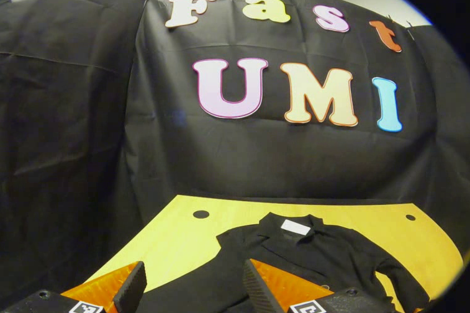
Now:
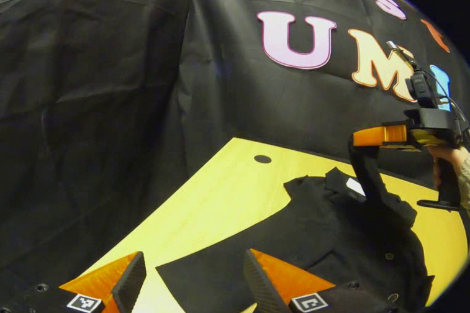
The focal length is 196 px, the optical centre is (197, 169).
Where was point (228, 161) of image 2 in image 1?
[169, 219]
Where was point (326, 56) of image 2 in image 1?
[258, 100]
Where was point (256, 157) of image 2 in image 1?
[195, 213]
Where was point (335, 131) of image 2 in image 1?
[274, 173]
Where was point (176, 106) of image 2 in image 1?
[124, 167]
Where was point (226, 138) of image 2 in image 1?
[172, 195]
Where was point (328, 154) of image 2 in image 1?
[268, 197]
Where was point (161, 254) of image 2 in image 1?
hidden
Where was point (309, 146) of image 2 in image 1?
[250, 193]
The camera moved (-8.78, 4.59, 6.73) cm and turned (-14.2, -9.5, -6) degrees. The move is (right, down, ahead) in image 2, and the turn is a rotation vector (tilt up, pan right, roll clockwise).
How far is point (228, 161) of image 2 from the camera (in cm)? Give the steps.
In image 1: (169, 219)
Lens distortion: too large to triangulate
Estimated depth ~ 50.4 cm
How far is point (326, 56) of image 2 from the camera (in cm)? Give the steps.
In image 1: (258, 100)
Lens distortion: too large to triangulate
Estimated depth ~ 49.4 cm
